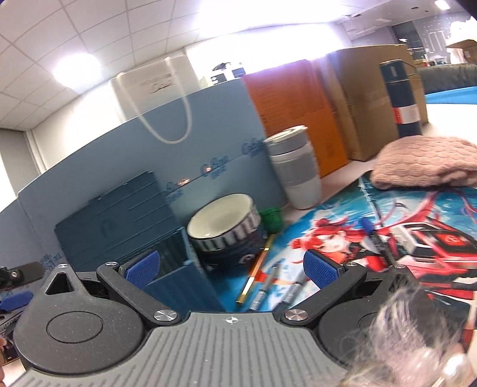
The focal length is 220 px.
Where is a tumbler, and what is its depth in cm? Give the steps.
Position in the image: (293, 167)
Edge pixels: (276, 175), (317, 162)
Size in pixels = √((317 − 276)² + (175 − 162)²) = 43 px
Real size ≈ 7.9 cm
Depth = focal length × real size / size in pixels = 220 × 7.9 / 43 = 40.4 cm
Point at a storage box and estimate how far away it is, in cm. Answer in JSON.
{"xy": [125, 214], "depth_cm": 30.9}
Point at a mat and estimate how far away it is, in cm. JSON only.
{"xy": [342, 238], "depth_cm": 28.6}
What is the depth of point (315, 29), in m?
3.938
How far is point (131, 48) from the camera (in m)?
2.535
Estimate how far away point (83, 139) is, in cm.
319.9
